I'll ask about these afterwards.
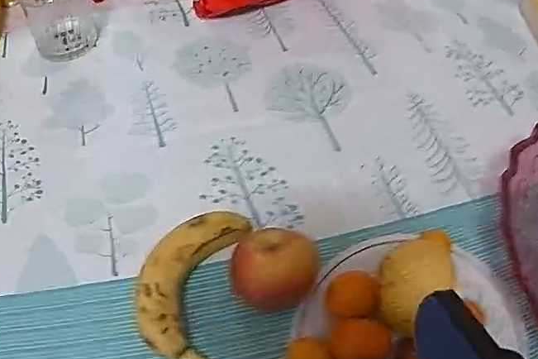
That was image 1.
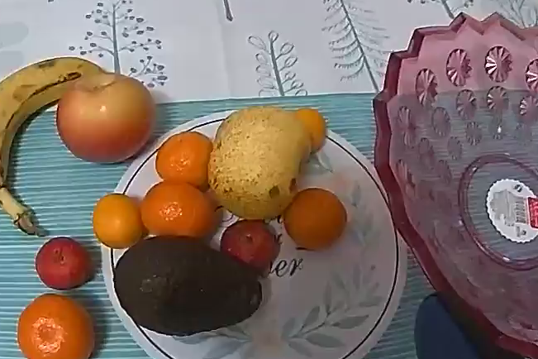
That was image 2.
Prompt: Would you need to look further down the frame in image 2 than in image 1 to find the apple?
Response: No

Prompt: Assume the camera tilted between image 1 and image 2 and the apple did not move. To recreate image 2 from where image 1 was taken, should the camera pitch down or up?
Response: Down

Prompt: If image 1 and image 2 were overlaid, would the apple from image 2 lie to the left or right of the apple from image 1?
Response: Left

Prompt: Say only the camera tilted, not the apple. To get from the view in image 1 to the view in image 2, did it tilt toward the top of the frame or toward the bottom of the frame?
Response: Toward the bottom of the frame

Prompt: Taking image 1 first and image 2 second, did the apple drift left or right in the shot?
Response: Left

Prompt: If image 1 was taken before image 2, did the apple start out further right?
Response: Yes

